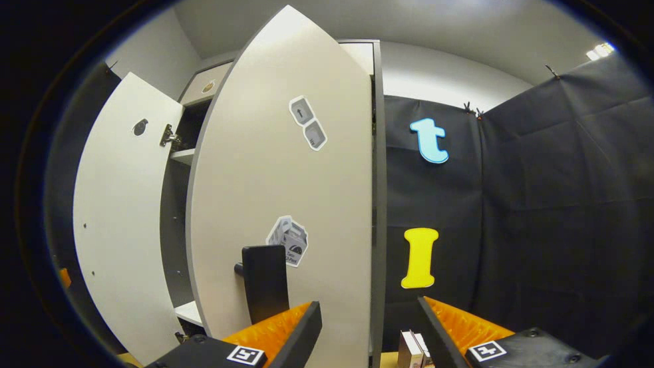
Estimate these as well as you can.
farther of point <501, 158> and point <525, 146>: point <501, 158>
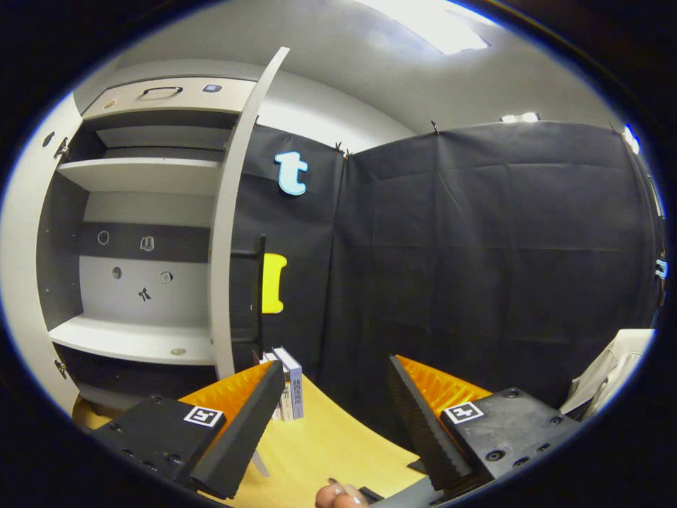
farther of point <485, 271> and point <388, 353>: point <388, 353>
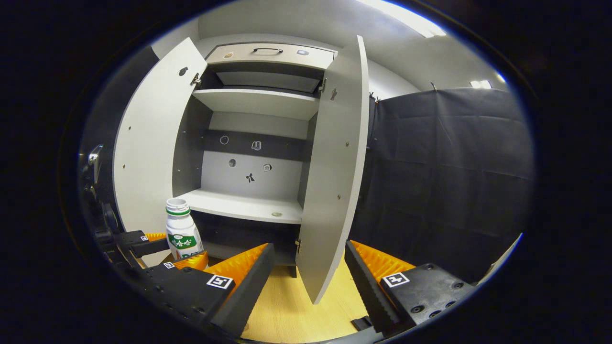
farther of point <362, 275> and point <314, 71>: point <314, 71>
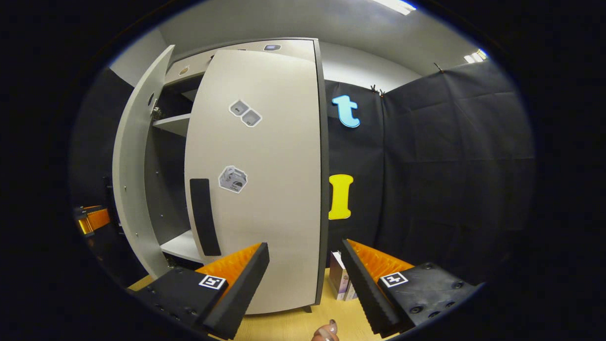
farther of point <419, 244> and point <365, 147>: point <365, 147>
